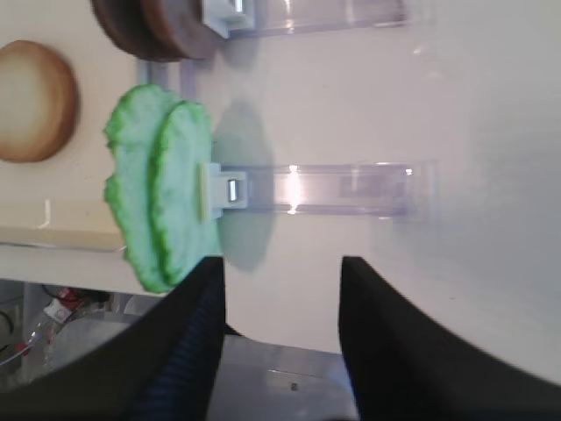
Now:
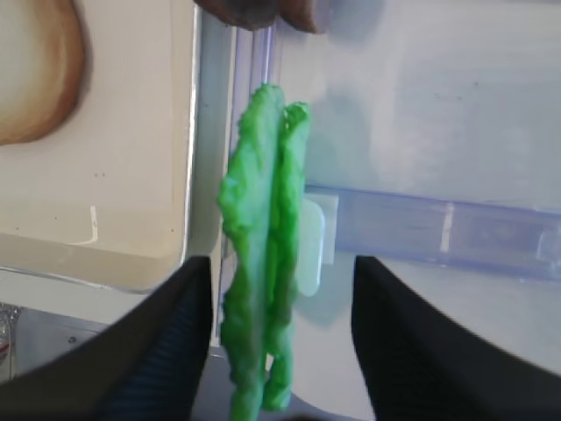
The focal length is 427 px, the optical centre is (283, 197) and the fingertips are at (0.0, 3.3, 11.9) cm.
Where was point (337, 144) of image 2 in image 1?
[242, 136]
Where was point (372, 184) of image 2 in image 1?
[271, 161]
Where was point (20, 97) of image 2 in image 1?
[34, 128]
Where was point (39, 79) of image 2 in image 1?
[47, 115]
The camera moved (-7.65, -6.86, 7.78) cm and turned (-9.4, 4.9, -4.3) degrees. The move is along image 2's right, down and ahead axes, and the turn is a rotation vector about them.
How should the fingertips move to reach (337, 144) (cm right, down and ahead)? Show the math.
Same point in image 1: (242, 136)
Lens distortion: small
With the camera's turn undone = (242, 136) rotated by (9.4, -4.9, 4.3) degrees = (210, 56)
Shift in x = 210 − 337 = -127 px
Pixels from centre = 210 − 283 = -73 px
Depth = (focal length × move right − pixels from centre × move ahead) ÷ shift = (427 × (-7.65) − (-73) × 7.78) ÷ (-127) = (-3266.55 − (-567.94)) ÷ (-127) = -2698.61 ÷ (-127) = 21.2 cm
Right of the camera = (x − centre x) × depth ÷ focal length = (337 − 283) × 21.2 ÷ 427 = 2.7 cm
Down from the camera = (y − centre y) × depth ÷ focal length = (144 − 197) × 21.2 ÷ 427 = -2.6 cm
From the fingertips = (right, down, depth) − fingertips = (2.7, -2.6, 21.2) − (0.0, 3.3, 11.9) = (2.7, -5.9, 9.3) cm
If I closed now, would that point be between the fingertips? no
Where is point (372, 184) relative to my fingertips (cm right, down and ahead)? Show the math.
Same point in image 1: (271, 161)
Lens distortion: small
With the camera's turn undone = (271, 161) rotated by (9.4, -4.9, 4.3) degrees = (239, 86)
Shift in x = 239 − 372 = -133 px
Pixels from centre = 239 − 283 = -44 px
Depth = (focal length × move right − pixels from centre × move ahead) ÷ shift = (427 × (-7.65) − (-44) × 7.78) ÷ (-133) = (-3266.55 − (-342.32)) ÷ (-133) = -2924.23 ÷ (-133) = 22.0 cm
Right of the camera = (x − centre x) × depth ÷ focal length = (372 − 283) × 22.0 ÷ 427 = 4.6 cm
Down from the camera = (y − centre y) × depth ÷ focal length = (184 − 197) × 22.0 ÷ 427 = -0.7 cm
From the fingertips = (right, down, depth) − fingertips = (4.6, -0.7, 22.0) − (0.0, 3.3, 11.9) = (4.6, -4.0, 10.1) cm
If I closed now, would that point be between the fingertips? no
